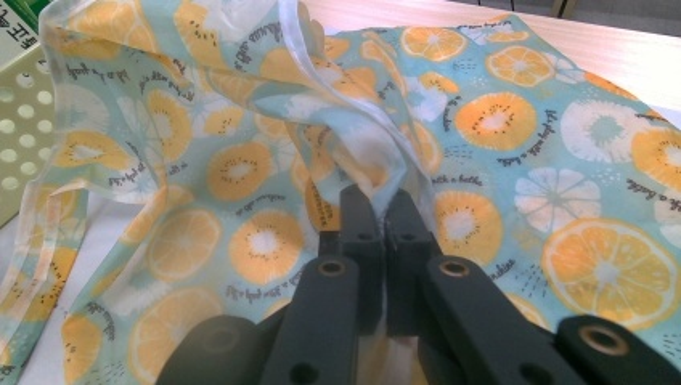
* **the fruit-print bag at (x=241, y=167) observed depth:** 226 mm
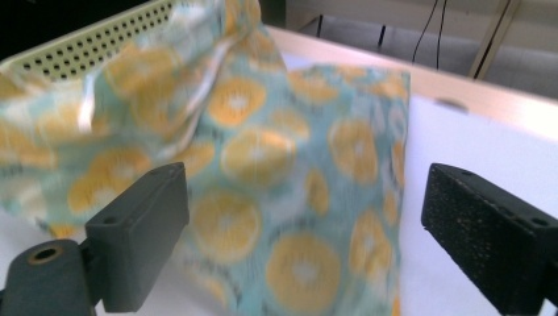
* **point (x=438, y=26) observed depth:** 1299 mm
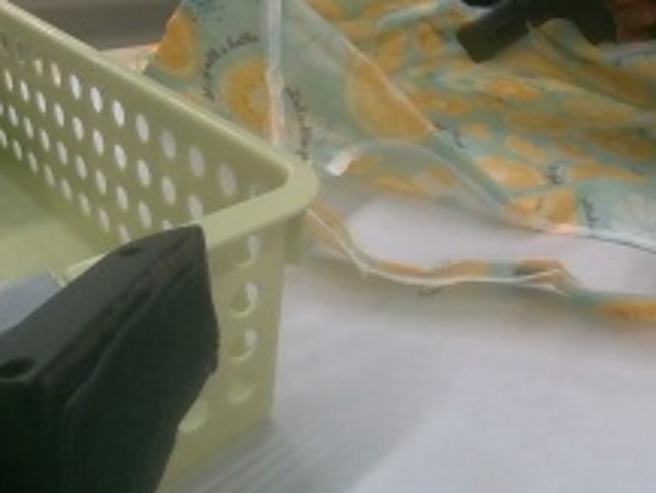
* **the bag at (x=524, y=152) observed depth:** 363 mm
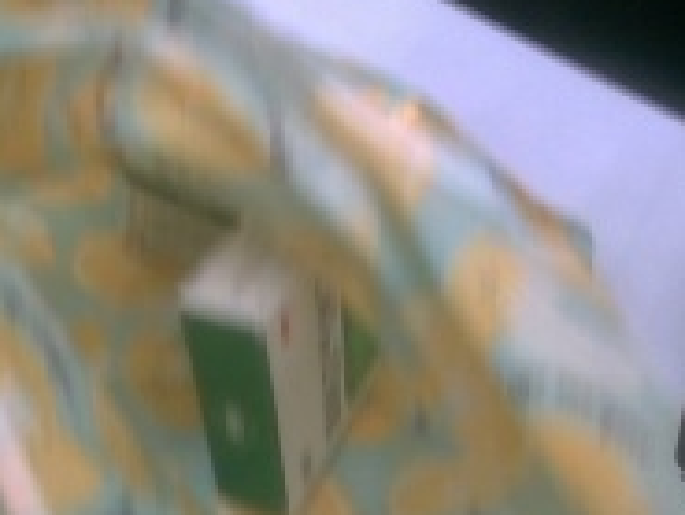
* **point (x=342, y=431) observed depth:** 304 mm
